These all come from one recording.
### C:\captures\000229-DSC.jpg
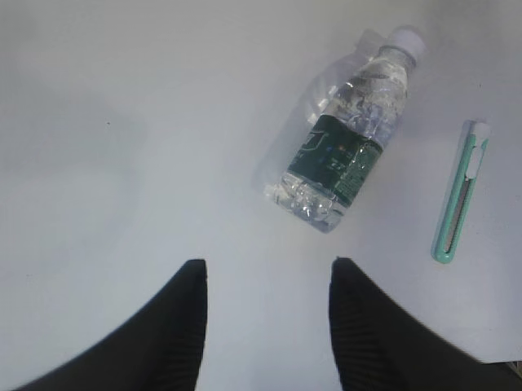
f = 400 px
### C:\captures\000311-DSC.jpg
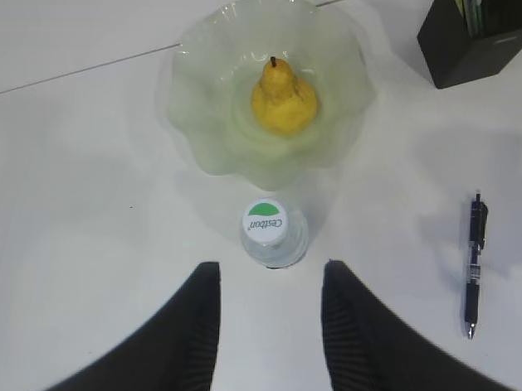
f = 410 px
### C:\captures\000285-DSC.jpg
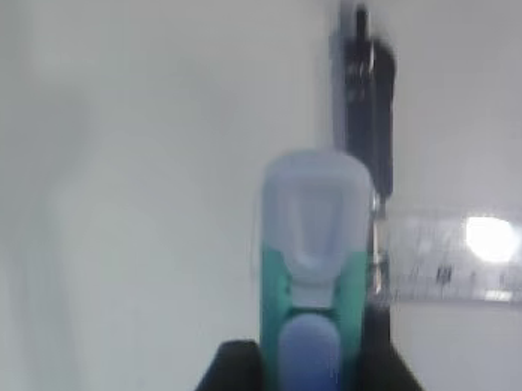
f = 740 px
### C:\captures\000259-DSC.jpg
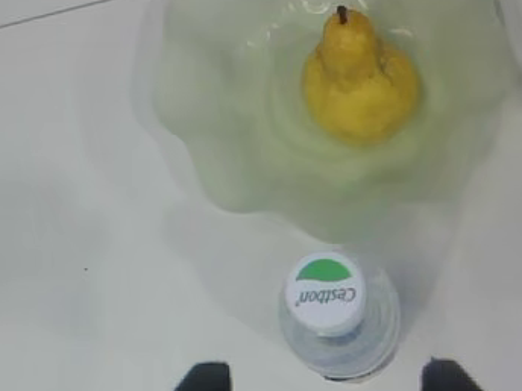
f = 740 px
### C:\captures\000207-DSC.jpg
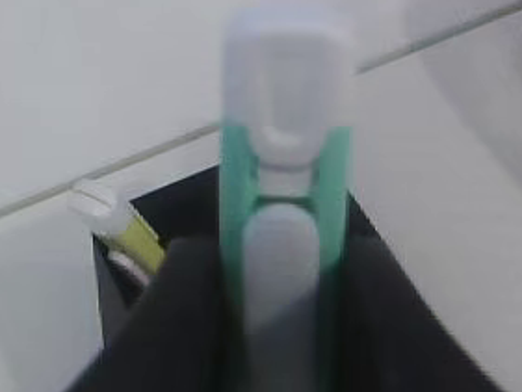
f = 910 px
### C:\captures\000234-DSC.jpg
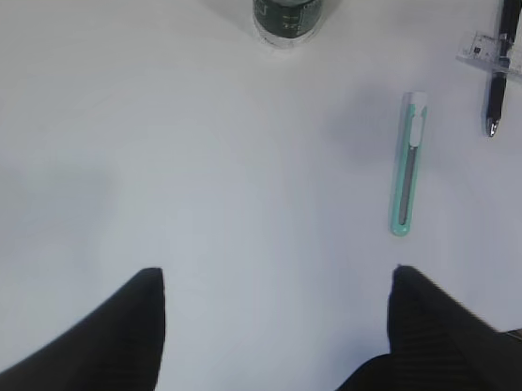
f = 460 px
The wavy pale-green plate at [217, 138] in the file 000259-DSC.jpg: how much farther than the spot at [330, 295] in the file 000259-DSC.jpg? 18.1 centimeters
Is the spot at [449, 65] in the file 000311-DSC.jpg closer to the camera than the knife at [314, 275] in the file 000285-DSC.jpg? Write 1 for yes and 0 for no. 0
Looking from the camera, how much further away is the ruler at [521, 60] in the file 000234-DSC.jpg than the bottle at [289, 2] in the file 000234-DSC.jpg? 7.8 centimeters
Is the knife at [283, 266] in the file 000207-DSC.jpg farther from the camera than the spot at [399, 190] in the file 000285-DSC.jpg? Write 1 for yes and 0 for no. 0
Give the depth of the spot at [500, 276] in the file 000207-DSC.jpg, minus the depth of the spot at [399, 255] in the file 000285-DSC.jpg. 14.2 centimeters
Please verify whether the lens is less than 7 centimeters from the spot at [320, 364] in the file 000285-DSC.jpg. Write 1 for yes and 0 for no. 0
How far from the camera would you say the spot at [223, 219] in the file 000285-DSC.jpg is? 23.6 centimeters
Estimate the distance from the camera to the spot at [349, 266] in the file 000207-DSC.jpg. 11.1 centimeters
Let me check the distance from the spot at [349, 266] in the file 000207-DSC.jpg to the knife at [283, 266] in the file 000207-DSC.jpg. 0.8 centimeters
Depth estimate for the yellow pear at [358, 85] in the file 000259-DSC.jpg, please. 42.9 centimeters
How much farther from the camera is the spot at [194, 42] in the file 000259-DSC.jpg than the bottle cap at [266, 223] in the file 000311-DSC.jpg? 20.4 centimeters
